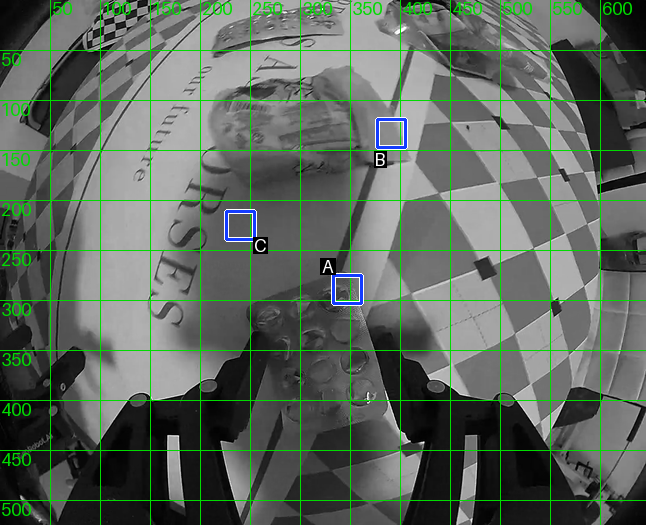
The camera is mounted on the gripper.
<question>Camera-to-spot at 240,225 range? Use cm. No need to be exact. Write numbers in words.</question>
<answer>twelve centimetres</answer>
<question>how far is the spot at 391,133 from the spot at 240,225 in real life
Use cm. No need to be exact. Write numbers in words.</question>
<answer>ten centimetres</answer>
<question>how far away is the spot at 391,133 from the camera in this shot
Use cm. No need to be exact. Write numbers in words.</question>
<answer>twelve centimetres</answer>
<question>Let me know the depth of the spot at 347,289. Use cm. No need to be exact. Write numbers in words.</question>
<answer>twelve centimetres</answer>
